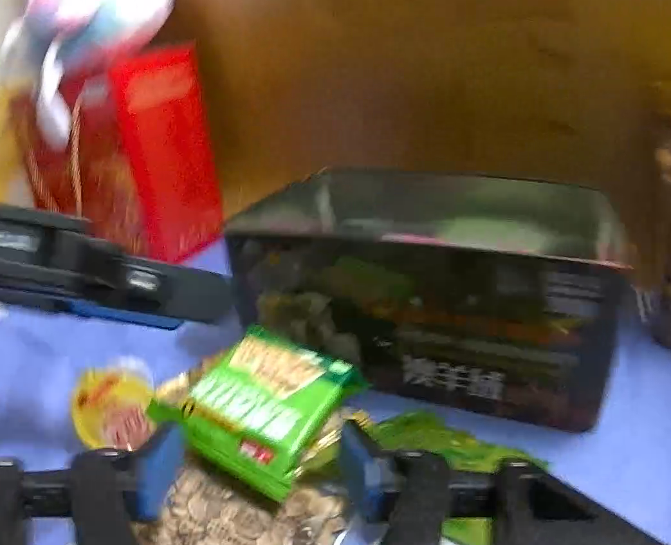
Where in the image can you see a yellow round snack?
(110, 406)

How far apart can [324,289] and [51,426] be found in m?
0.179

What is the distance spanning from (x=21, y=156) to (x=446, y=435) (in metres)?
0.525

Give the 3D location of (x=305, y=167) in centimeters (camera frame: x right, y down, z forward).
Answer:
(-2.8, -10.5, 47.2)

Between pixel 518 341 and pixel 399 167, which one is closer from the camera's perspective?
pixel 518 341

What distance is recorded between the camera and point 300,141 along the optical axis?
460 mm

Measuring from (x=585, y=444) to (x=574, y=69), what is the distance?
26.7cm

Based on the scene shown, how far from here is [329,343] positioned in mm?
248

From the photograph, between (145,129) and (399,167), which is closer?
(145,129)

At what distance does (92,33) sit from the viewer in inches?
12.57

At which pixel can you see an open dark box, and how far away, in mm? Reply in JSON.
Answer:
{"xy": [432, 316], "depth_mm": 217}

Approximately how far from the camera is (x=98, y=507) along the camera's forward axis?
0.211 ft

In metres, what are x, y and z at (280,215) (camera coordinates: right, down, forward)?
(-0.030, -0.031, 0.260)

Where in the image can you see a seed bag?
(245, 528)

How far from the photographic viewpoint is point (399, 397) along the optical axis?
242mm

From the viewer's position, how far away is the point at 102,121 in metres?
0.353

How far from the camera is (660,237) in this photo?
291mm

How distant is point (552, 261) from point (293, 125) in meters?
0.330

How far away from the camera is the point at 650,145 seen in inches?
12.06

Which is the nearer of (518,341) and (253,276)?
(518,341)
